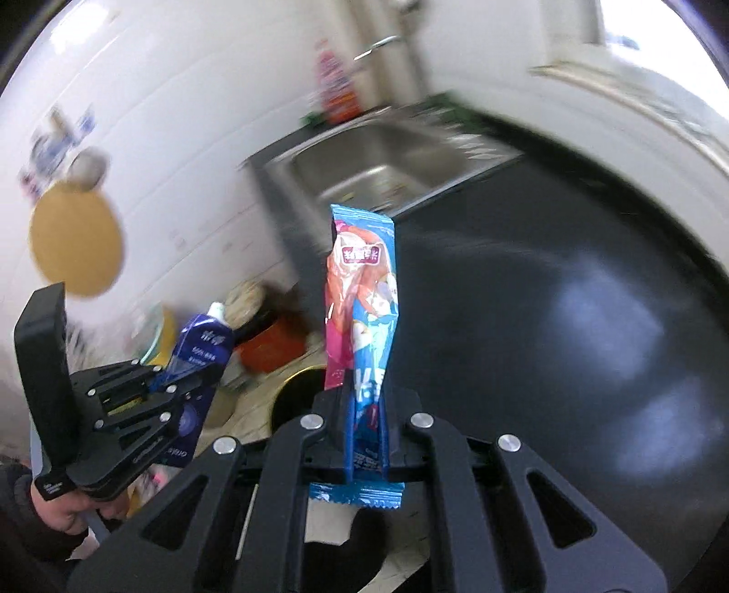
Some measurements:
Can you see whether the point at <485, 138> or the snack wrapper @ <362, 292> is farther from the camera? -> The point at <485, 138>.
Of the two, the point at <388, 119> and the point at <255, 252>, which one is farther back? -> The point at <255, 252>.
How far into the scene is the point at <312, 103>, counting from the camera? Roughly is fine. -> 77 cm.
